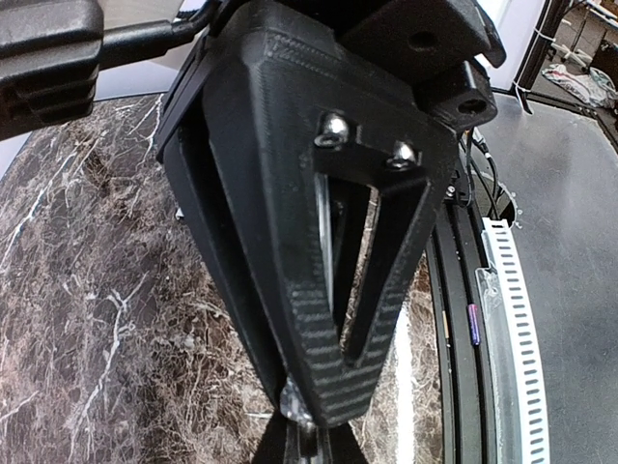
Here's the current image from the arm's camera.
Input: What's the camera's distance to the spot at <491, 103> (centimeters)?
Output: 7.0 centimeters
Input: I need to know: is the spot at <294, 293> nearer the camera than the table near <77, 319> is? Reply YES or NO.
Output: YES
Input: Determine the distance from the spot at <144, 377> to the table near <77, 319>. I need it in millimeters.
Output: 112 millimeters
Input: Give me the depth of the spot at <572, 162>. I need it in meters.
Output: 0.446 meters
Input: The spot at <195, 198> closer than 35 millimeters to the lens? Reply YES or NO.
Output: NO
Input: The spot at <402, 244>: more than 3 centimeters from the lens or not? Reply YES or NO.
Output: YES
